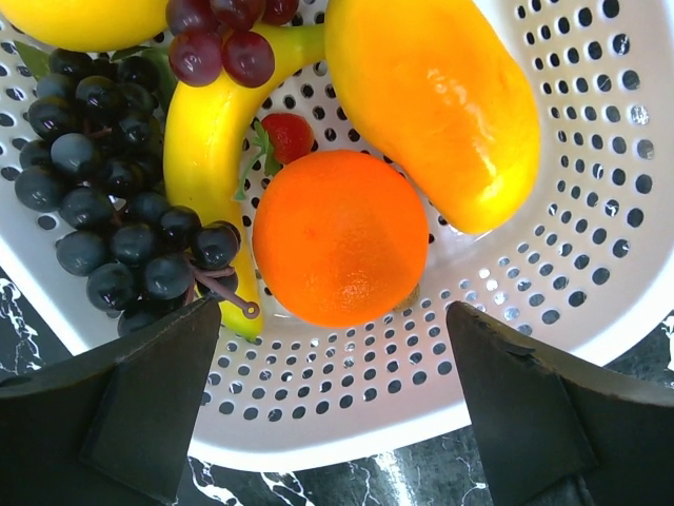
If the banana must end up exactly halfway across the photo, which way does it travel, right or left? right
From the camera's view, which of left or right makes the statement 'the orange-yellow fruit near (340,229) lies to the ___ of the banana' true? right
